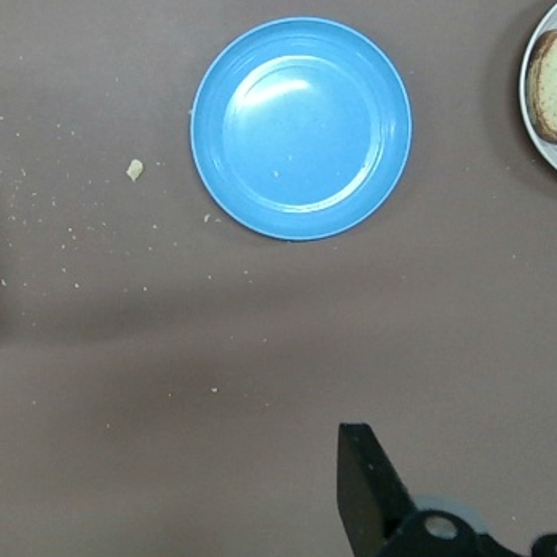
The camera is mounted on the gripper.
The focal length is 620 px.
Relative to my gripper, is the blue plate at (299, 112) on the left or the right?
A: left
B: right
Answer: B
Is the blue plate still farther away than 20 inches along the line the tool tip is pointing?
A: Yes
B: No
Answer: B
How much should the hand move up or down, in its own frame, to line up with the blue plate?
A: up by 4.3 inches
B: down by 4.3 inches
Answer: A
